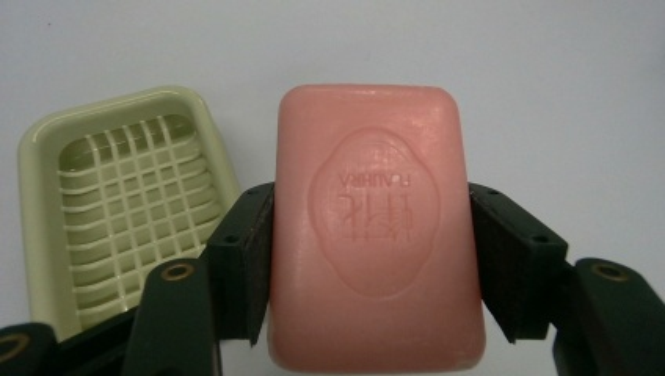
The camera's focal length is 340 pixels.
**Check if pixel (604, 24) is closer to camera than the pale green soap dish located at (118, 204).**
No

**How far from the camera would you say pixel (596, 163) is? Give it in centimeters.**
21.7 centimeters

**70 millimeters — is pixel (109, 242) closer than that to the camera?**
No

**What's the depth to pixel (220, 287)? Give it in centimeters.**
6.7 centimeters

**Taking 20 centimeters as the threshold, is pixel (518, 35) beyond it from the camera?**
Yes

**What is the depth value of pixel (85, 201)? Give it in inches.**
6.4 inches

